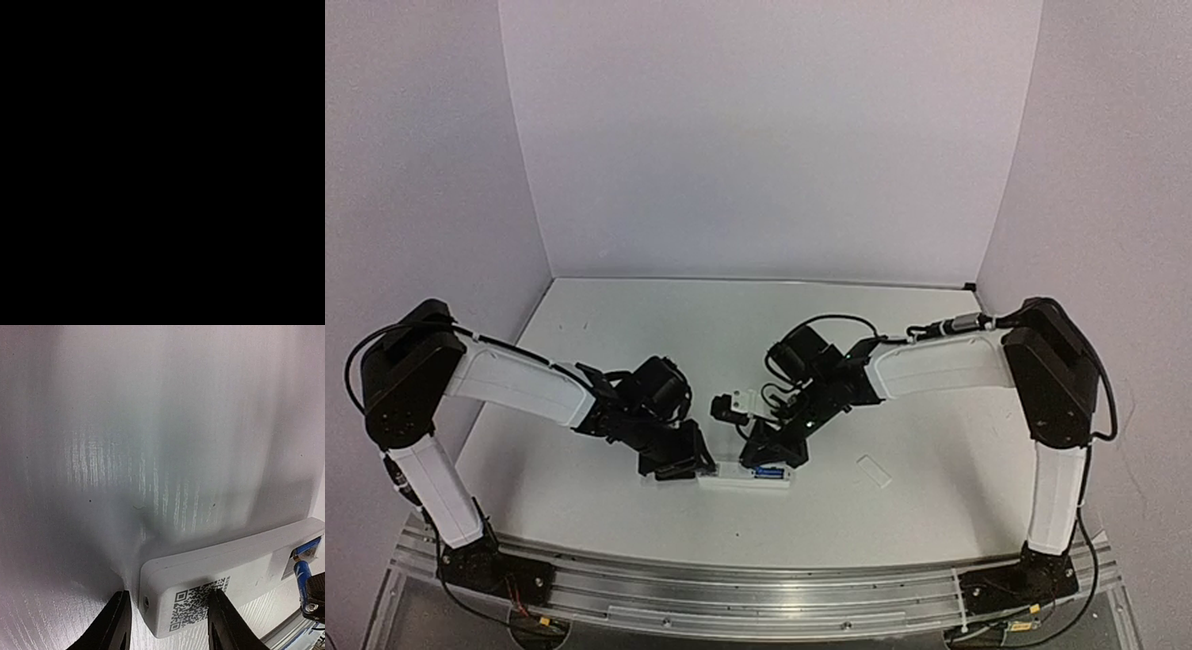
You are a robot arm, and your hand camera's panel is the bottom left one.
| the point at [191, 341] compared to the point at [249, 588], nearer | The point at [191, 341] |
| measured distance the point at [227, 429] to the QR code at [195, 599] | 7.4 centimeters |
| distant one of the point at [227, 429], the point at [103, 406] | The point at [227, 429] |
